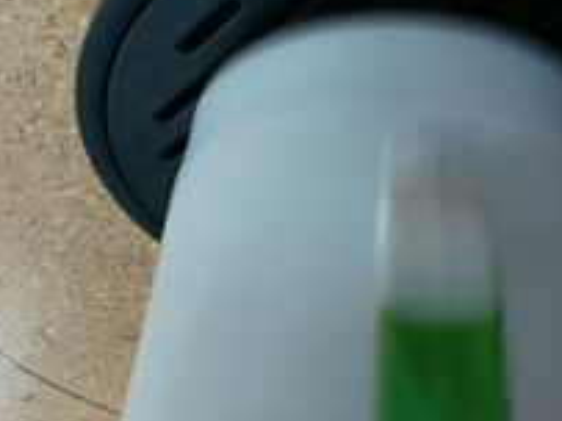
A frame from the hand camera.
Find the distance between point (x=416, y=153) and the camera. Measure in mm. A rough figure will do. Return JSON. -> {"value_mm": 114}
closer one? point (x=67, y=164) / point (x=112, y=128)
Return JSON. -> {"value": "point (x=112, y=128)"}
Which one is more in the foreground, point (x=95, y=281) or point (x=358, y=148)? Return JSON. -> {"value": "point (x=358, y=148)"}
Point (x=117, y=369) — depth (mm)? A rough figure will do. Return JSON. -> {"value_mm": 309}
